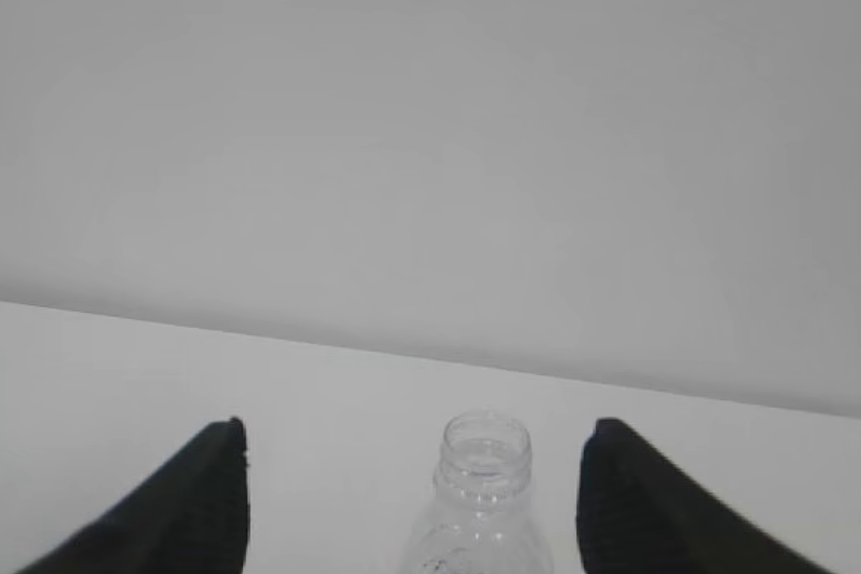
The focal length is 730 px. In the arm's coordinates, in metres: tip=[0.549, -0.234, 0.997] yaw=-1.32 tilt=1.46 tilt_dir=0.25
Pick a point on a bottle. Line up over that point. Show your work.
Bottle: at (479, 537)
Where the gripper would land: below the image
Offset right in the image ≈ 0.026 m
Offset up in the image ≈ 0.071 m
Image right, in the arm's axes = (cos(yaw), sin(yaw)) = (cos(-1.32), sin(-1.32)) = (0.248, -0.969)
Image up, in the arm's axes = (-sin(yaw), cos(yaw)) = (0.969, 0.248)
Move = offset right · image right + offset up · image up = 0.026 · (0.248, -0.969) + 0.071 · (0.969, 0.248) = (0.075, -0.008) m
New position = tip + move = (0.549, -0.234) + (0.075, -0.008) = (0.624, -0.242) m
Length of the move = √(0.075² + (-0.008)²) = 0.075 m
Already lined up (within 0.02 m)? 0.075 ≥ 0.02, so no
